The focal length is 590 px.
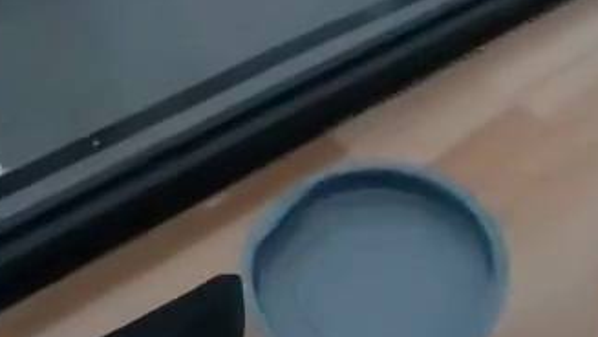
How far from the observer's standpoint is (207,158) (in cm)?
23.4

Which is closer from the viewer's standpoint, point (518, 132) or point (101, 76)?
point (518, 132)

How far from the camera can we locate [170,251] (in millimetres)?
223

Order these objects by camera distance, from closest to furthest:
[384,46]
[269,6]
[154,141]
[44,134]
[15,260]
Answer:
[15,260] < [154,141] < [384,46] < [44,134] < [269,6]

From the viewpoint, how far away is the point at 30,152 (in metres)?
1.65

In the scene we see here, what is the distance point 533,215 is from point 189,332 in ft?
0.55

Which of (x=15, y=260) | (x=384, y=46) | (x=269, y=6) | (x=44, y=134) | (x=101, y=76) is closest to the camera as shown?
(x=15, y=260)

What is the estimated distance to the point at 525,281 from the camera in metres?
0.20

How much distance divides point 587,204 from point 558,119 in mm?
48

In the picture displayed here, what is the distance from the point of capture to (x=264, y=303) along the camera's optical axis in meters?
0.14

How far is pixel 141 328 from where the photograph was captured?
8.4cm

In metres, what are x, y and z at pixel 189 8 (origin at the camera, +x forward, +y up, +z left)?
(2.100, 0.534, 0.357)

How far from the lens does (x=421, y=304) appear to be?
0.14m

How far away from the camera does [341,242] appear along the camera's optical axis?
0.495ft

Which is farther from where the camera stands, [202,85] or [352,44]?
[202,85]

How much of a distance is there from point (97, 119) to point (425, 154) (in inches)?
62.75

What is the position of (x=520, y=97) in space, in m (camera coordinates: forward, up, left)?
(0.261, 0.032, -0.101)

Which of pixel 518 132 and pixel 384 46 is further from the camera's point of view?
pixel 384 46

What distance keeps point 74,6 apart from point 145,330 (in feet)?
7.33

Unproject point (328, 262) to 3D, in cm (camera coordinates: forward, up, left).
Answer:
(14.7, -2.4, -0.8)

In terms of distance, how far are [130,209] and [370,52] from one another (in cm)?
12.1

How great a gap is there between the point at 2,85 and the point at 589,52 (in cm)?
186.6

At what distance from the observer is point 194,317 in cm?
8.7
